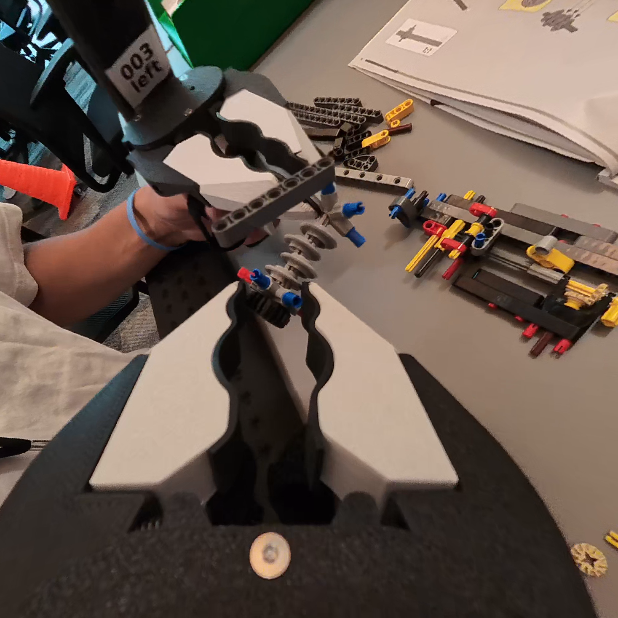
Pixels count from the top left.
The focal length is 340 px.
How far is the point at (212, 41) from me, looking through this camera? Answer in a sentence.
Measured from the camera, the point at (212, 41) is 0.395 metres away.
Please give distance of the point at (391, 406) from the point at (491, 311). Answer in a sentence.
The actual distance between the point at (391, 406) and the point at (491, 311) is close to 0.172 metres.
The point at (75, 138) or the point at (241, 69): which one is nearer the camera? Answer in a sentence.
Between the point at (75, 138) and the point at (241, 69), the lens is nearest to the point at (241, 69).
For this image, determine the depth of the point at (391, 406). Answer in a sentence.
Measured from the camera, the point at (391, 406) is 0.080 metres away.
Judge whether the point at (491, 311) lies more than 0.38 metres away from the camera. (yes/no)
No
